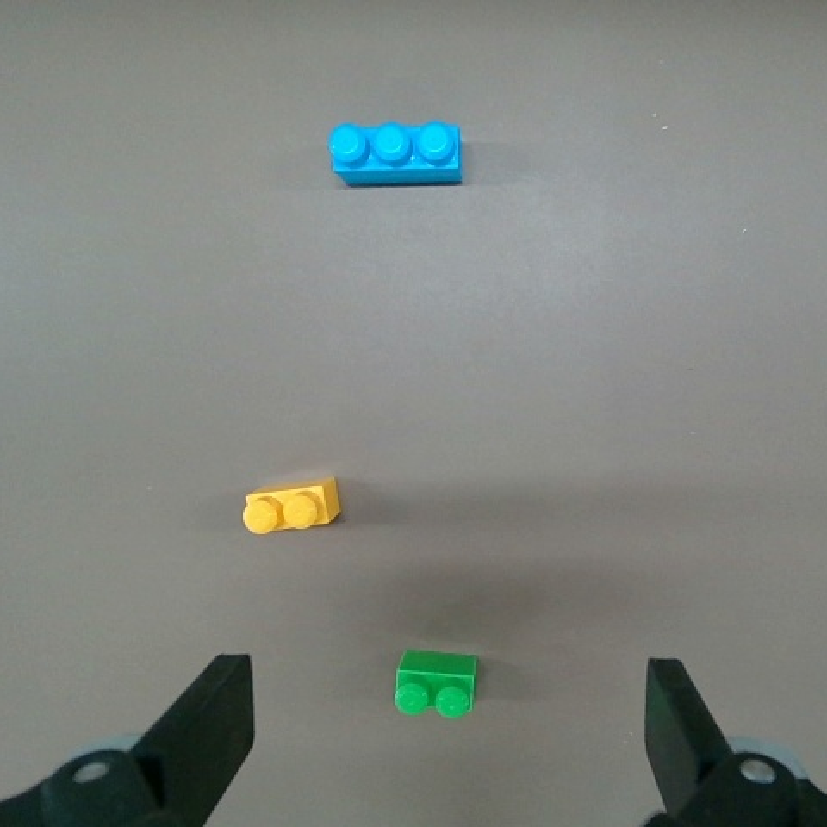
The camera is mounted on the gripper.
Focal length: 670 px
1. How should the TCP move vertically in its camera image, up or down, to point straight at the green brick at pixel 433,679?
Down
2. does the blue brick at pixel 391,154 fall within 70 centimetres of gripper tips
Yes
3. I want to know the distance between the gripper fingertips and the yellow block. Use cm.
37.3 centimetres
4. How far must I translate sideways so my jaws align with the green brick at pixel 433,679? Use cm.
Left 3.9 centimetres
